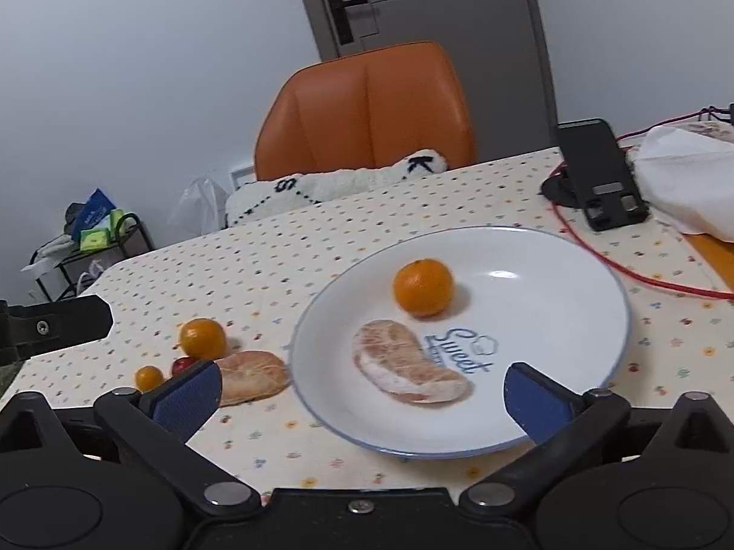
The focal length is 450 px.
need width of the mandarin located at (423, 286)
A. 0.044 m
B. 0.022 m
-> A. 0.044 m
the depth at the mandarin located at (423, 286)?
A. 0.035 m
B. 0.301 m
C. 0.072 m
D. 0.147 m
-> B. 0.301 m
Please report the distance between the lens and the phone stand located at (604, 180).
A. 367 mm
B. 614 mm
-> A. 367 mm
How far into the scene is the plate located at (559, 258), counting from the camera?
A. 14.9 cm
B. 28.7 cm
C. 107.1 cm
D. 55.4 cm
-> B. 28.7 cm
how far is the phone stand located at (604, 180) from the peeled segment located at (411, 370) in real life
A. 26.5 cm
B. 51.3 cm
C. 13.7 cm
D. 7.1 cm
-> A. 26.5 cm
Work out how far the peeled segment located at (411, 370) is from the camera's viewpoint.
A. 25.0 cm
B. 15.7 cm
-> A. 25.0 cm
